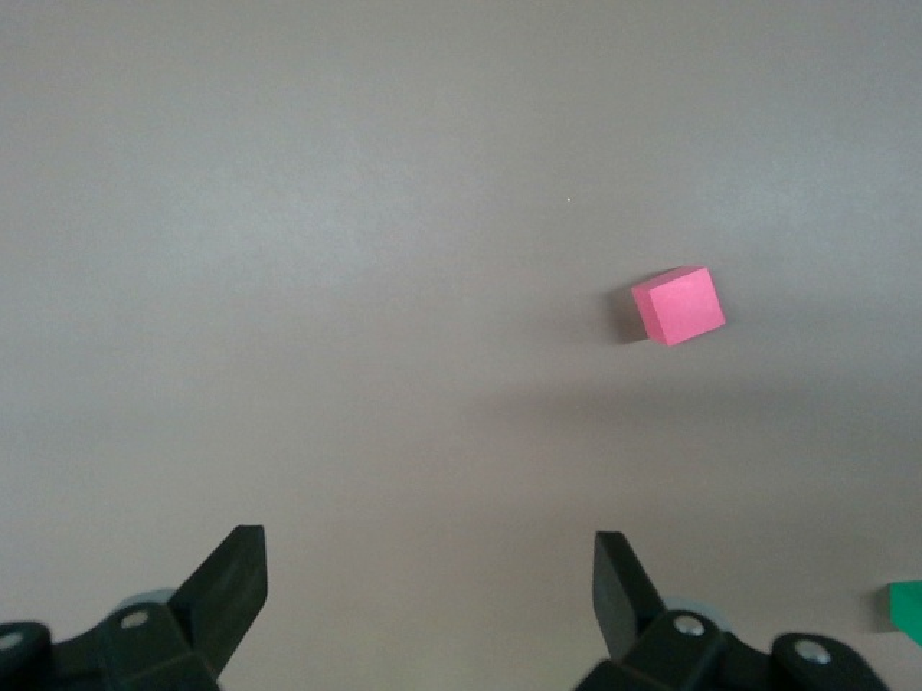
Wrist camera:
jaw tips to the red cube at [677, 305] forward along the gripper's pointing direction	37.8 centimetres
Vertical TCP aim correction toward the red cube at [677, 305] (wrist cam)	up
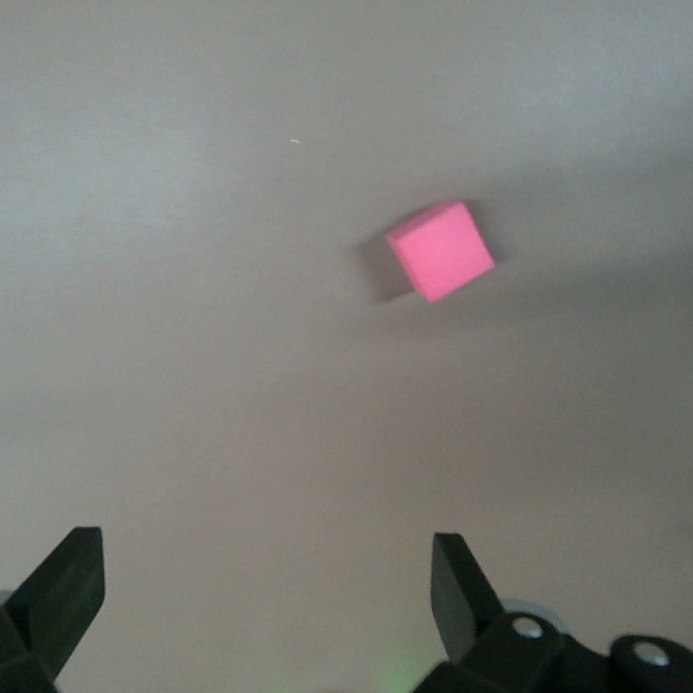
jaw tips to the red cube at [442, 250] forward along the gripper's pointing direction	29.5 centimetres
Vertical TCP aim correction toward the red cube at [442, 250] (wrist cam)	up
